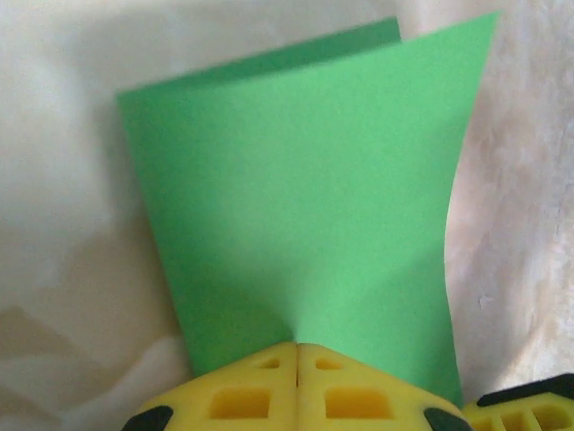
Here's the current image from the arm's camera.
Prompt: Estimate depth: the spot at (92, 24). (in cm)
Response: About 6.3 cm.

Prompt: What is the Euclidean distance between the spot at (411, 326) and the spot at (474, 57)? (in cm)
Response: About 9.1 cm.

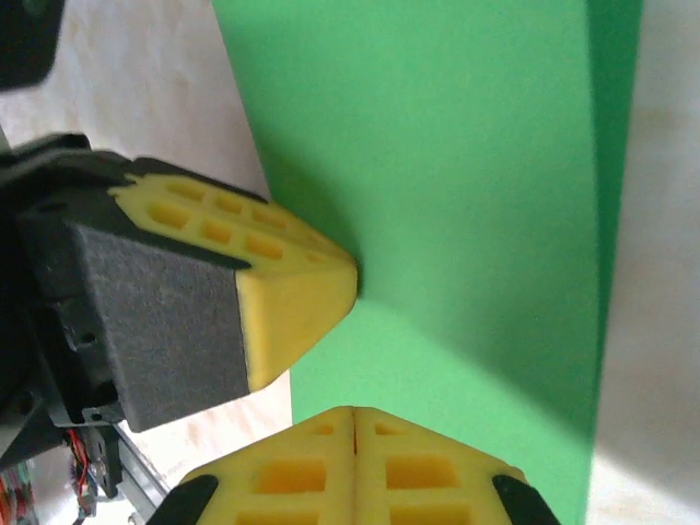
Prompt: Estimate depth: the spot at (96, 84). (in cm)
Response: About 21.6 cm.

Prompt: What is the Euclidean distance between the spot at (486, 131) and the spot at (382, 408)? (in cm)
Response: About 8.5 cm.

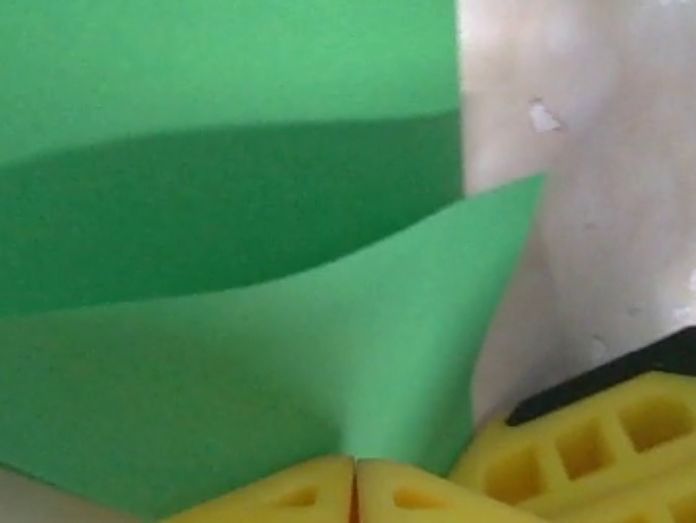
Prompt: Estimate depth: the spot at (631, 287). (in cm)
Response: About 17.2 cm.

Prompt: What is the Euclidean distance between the spot at (385, 429) and the spot at (2, 115)? (in cm)
Response: About 6.4 cm.

